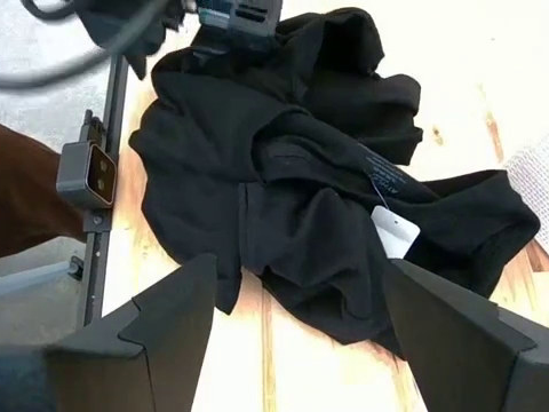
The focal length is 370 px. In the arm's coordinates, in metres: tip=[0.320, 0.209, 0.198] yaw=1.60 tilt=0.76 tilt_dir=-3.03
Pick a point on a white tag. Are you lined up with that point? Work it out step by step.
White tag: pixel (394, 232)
Spot straight below the gripper: (299, 330)
Gap right in the image ≈ 0.073 m
Gap up in the image ≈ 0.066 m
Image right, in the arm's axes = (cos(yaw), sin(yaw)) = (cos(1.60), sin(1.60)) = (-0.029, 1.000)
Image up, in the arm's axes = (-sin(yaw), cos(yaw)) = (-1.000, -0.029)
Move = gap right · image right + gap up · image up = 0.073 · (-0.029, 1.000) + 0.066 · (-1.000, -0.029) = (-0.068, 0.071) m
Goal = tip + move = (0.320, 0.209) + (-0.068, 0.071) = (0.252, 0.280) m
Length of the move = √((-0.068)² + 0.071²) = 0.098 m
Lined up (within 0.02 m)? 0.098 ≥ 0.02, so no
